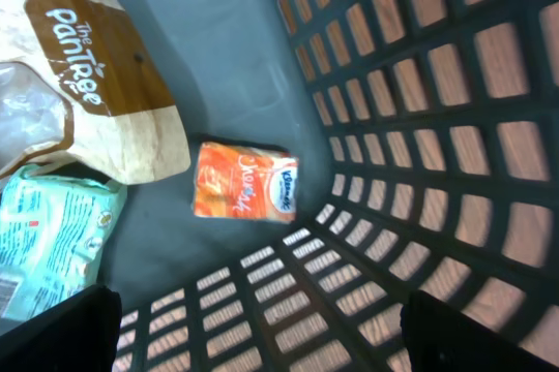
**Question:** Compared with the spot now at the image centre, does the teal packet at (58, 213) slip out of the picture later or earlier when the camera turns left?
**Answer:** later

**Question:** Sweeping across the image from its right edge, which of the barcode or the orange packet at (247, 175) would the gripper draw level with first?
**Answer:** the orange packet

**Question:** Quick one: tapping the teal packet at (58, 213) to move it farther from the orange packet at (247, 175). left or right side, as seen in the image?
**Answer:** right

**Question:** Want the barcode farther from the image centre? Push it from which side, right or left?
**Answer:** right

